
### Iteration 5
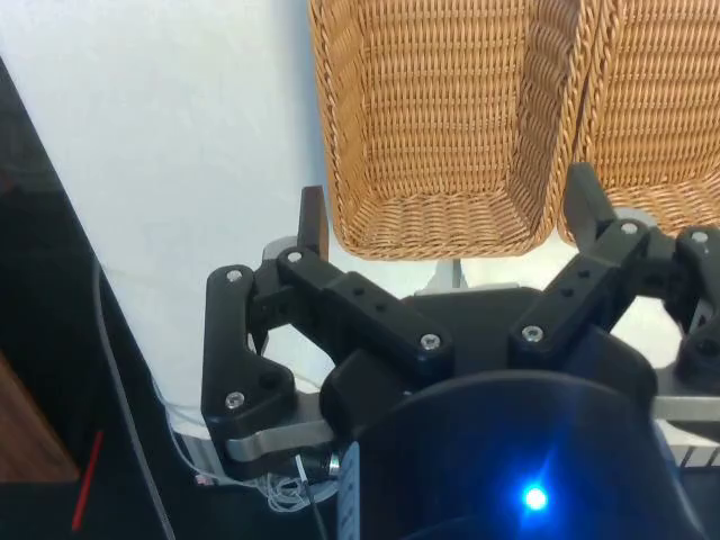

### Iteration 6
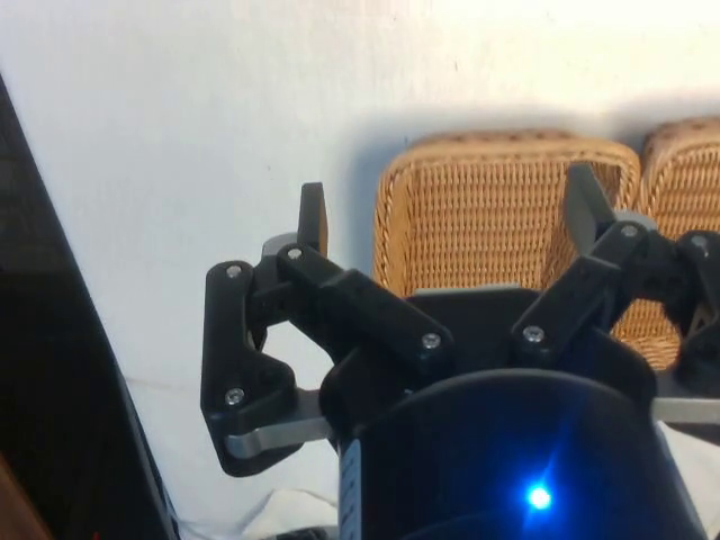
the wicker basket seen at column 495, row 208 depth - 587 mm
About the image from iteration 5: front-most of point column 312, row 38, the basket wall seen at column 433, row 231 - Point column 312, row 38
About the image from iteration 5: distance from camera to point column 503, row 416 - 112 mm
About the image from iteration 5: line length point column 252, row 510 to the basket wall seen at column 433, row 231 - 703 mm
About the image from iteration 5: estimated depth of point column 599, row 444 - 108 mm
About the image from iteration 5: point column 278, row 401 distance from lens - 142 mm
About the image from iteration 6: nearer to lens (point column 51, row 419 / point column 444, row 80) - Point column 444, row 80
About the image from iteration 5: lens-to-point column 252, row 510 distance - 1138 mm
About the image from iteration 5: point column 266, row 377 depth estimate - 147 mm
